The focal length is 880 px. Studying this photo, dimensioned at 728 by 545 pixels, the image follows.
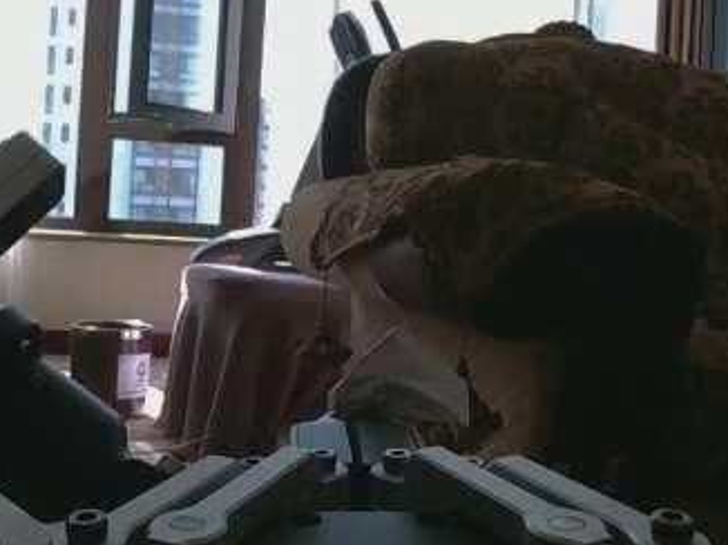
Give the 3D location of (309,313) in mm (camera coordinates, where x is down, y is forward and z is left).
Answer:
(91, 1955, 125)

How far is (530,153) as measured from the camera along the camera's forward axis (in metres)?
1.64

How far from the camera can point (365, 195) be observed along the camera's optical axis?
130.5 centimetres

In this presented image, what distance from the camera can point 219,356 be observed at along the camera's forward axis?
198.8 cm

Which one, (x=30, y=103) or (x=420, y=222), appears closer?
(x=420, y=222)

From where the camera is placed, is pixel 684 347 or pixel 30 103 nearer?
pixel 684 347

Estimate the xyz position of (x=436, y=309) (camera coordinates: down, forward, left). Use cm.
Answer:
(4.5, 109.1, -8.8)

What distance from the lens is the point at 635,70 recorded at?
1.77 metres

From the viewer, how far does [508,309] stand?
1.04m

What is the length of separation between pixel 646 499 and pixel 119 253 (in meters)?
2.72

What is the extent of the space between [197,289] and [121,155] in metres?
1.61

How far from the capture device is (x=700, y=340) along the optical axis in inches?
44.87

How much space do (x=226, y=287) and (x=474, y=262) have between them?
3.573 ft

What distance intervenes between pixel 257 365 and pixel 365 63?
70.5 cm

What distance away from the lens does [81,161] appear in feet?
11.08

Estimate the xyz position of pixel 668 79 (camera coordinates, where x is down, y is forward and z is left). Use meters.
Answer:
(-0.391, 1.788, -0.612)

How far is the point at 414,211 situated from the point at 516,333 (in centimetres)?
19.3

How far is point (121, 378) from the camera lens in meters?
2.27

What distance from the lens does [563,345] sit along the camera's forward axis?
107.4 cm

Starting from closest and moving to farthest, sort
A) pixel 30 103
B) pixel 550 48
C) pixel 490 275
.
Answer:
pixel 490 275
pixel 550 48
pixel 30 103

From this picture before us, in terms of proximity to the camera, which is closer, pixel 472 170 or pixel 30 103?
pixel 472 170

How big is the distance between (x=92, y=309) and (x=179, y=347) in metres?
1.46

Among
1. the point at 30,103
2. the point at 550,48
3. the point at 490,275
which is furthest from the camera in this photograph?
the point at 30,103
